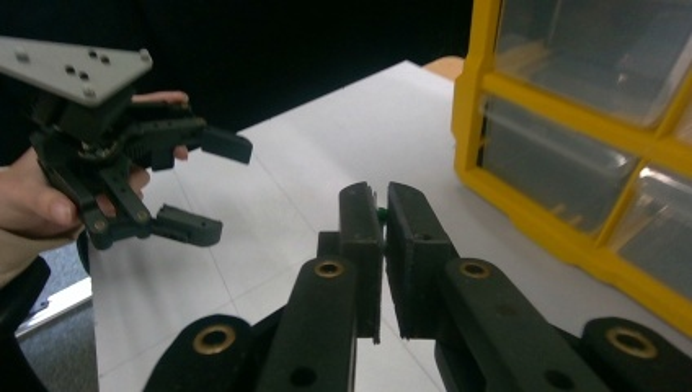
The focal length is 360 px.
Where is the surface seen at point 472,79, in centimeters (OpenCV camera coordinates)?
(9.9, -9.1, 27.2)

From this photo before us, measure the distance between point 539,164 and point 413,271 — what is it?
0.238 metres

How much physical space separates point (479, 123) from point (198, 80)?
0.976 meters

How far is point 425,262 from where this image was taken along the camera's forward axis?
0.078 meters

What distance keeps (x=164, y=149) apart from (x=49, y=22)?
88.8 centimetres

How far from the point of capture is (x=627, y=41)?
184 mm

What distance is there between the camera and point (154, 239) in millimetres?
356

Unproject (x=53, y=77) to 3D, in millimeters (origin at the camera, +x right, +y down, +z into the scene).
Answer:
(-156, -64, 189)

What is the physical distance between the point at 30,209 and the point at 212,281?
5.42 inches

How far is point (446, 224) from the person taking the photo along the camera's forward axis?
0.319 meters

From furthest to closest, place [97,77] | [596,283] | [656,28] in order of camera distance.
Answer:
[596,283] → [97,77] → [656,28]

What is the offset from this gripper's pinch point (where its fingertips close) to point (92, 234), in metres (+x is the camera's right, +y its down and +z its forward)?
(-0.153, 0.013, 0.088)

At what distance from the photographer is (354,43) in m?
1.233

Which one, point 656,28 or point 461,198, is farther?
point 461,198

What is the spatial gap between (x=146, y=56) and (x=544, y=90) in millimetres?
261

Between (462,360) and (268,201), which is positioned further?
(268,201)

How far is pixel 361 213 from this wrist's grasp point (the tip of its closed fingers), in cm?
2.3

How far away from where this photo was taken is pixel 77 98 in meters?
0.193

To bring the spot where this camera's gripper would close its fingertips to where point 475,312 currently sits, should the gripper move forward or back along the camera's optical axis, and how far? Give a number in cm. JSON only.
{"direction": "back", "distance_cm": 5.4}

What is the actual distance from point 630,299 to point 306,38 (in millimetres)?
1117

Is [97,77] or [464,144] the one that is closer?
[97,77]

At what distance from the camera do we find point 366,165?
394 millimetres

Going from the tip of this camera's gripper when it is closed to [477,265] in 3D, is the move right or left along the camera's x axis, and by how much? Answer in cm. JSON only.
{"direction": "right", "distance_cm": 1.8}

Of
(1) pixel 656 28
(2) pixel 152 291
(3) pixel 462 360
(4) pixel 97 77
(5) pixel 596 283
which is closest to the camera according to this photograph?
(3) pixel 462 360

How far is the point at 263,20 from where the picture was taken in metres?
1.045

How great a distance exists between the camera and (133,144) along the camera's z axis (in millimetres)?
251

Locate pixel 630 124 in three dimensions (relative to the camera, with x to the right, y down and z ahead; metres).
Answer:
(0.163, -0.041, 0.199)
